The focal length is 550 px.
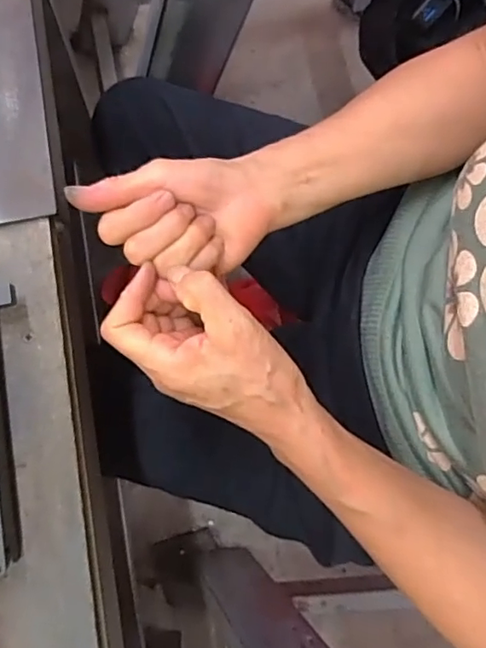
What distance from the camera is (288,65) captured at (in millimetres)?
1097

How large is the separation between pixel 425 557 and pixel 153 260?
0.714 feet

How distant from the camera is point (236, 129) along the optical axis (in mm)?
563

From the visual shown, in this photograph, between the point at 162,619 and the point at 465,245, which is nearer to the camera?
the point at 465,245

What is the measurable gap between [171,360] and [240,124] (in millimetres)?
355

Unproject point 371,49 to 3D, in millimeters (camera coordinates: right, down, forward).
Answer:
(145, -324, 619)

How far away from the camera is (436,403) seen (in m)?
0.39

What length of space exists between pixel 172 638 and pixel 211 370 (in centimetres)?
81.0

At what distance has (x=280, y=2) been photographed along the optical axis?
1.08 meters

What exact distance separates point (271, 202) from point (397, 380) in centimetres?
15.3

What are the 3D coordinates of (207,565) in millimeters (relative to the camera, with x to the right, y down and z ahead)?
(-68, 374, 953)

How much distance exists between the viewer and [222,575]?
904mm

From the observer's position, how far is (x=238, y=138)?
0.56m

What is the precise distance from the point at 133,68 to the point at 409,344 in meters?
0.94

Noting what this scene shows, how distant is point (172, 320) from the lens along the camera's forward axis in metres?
0.35

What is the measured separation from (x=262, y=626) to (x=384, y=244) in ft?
1.84

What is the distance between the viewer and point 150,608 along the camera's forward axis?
3.224ft

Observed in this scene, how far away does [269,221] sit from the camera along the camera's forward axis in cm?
35.9

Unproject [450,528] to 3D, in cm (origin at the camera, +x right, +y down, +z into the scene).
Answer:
(10.8, 10.5, 33.8)
